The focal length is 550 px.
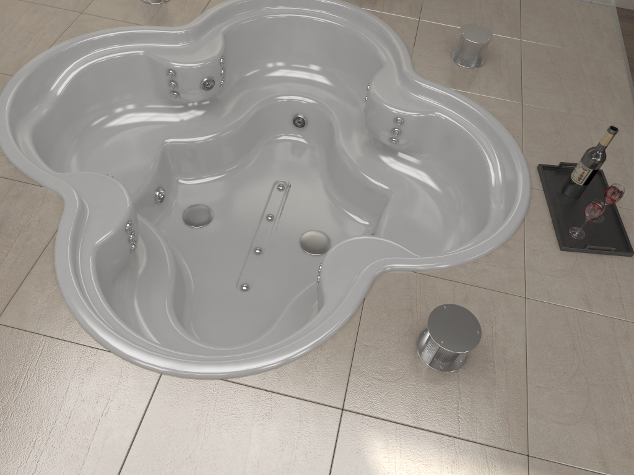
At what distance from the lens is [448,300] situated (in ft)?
5.62

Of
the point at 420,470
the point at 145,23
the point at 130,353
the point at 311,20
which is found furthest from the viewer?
the point at 311,20

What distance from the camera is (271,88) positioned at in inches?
114

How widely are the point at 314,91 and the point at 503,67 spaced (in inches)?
37.6

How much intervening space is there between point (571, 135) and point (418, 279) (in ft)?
3.39

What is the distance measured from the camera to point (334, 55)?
284 centimetres

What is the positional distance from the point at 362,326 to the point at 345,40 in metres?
1.66

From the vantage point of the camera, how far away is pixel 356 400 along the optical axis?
1494mm

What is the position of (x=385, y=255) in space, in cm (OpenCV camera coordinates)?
(23, 6, 186)

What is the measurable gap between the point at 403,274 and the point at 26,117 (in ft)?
5.28

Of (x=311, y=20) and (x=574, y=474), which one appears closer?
(x=574, y=474)

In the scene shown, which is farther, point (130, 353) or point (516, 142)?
point (516, 142)

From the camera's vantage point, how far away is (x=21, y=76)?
2157 millimetres

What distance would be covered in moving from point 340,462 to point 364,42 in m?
1.98

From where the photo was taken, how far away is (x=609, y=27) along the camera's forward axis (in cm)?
280

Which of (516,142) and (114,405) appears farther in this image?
(516,142)

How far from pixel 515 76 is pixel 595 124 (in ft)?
1.34

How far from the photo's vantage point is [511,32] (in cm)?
269

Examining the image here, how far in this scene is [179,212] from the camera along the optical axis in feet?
8.69

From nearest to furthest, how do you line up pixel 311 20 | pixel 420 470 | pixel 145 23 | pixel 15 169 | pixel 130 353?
1. pixel 420 470
2. pixel 130 353
3. pixel 15 169
4. pixel 145 23
5. pixel 311 20

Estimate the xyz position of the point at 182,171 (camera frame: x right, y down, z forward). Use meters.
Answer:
(-0.67, -0.33, 2.74)

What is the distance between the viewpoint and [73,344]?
1521mm

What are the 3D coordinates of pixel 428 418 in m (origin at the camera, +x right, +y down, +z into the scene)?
(0.30, 0.49, 1.48)
